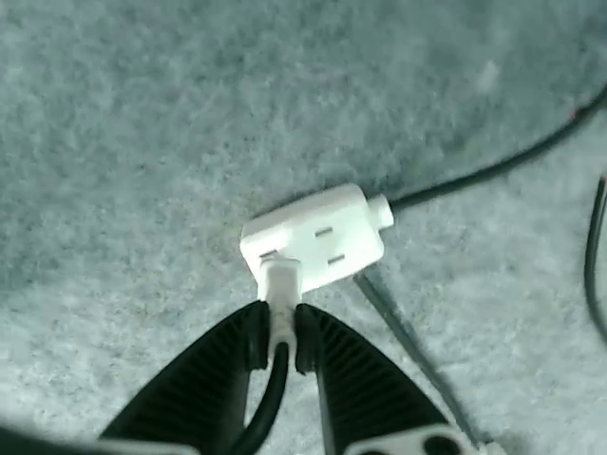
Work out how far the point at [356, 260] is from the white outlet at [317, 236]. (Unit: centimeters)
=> 2 cm
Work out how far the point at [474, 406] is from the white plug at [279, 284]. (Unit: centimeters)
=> 14 cm
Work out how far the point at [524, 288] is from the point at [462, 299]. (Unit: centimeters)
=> 3 cm
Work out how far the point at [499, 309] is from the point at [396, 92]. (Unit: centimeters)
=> 11 cm
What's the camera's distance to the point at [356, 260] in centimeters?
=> 16 cm
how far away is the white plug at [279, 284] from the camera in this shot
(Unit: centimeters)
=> 14 cm
